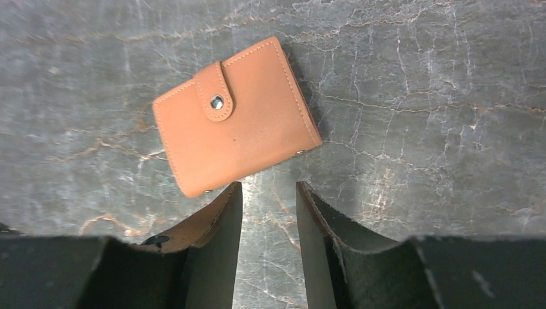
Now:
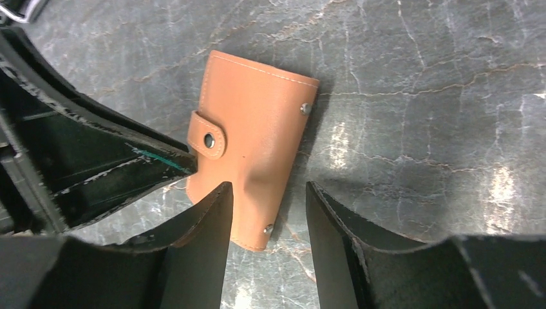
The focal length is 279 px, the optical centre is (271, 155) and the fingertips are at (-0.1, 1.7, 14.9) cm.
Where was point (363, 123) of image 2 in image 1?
[357, 125]
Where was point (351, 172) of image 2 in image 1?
[341, 162]
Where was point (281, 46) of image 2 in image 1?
[297, 47]
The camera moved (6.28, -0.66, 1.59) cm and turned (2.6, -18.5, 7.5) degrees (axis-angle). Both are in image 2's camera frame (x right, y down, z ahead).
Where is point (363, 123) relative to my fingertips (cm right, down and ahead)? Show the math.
Same point in image 1: (357, 125)
Lens distortion: small
Corrected for the turn = (357, 125) rotated by (-2.6, 18.5, -7.5) degrees = (465, 114)
Disparity in x = 465 - 363 = 102 px
Pixels from centre = 465 - 271 = 194 px
Depth = (focal length · move right - pixels from centre · move ahead) / disparity = (279 · 6.28 - 194 · 1.59) / 102 = (1752.12 - 308.46) / 102 = 1443.66 / 102 = 14.2 cm
Right of the camera = (x - centre x) · depth / focal length = (363 - 271) · 14.2 / 279 = 4.7 cm
Down from the camera = (y - centre y) · depth / focal length = (123 - 155) · 14.2 / 279 = -1.6 cm
From the fingertips = (right, down, depth) - fingertips = (4.7, -1.6, 14.2) - (-0.1, 1.7, 14.9) = (4.8, -3.3, -0.7) cm
If I closed now, would that point be between the fingertips? no
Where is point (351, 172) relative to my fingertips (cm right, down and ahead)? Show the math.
Same point in image 1: (341, 162)
Lens distortion: small
Corrected for the turn = (341, 162) rotated by (-2.6, 18.5, -7.5) degrees = (451, 160)
Disparity in x = 451 - 351 = 100 px
Pixels from centre = 451 - 271 = 180 px
Depth = (focal length · move right - pixels from centre · move ahead) / disparity = (279 · 6.28 - 180 · 1.59) / 100 = (1752.12 - 286.2) / 100 = 1465.92 / 100 = 14.7 cm
Right of the camera = (x - centre x) · depth / focal length = (351 - 271) · 14.7 / 279 = 4.2 cm
Down from the camera = (y - centre y) · depth / focal length = (172 - 155) · 14.7 / 279 = 0.9 cm
From the fingertips = (right, down, depth) - fingertips = (4.2, 0.9, 14.7) - (-0.1, 1.7, 14.9) = (4.3, -0.8, -0.2) cm
If I closed now, would that point be between the fingertips? maybe
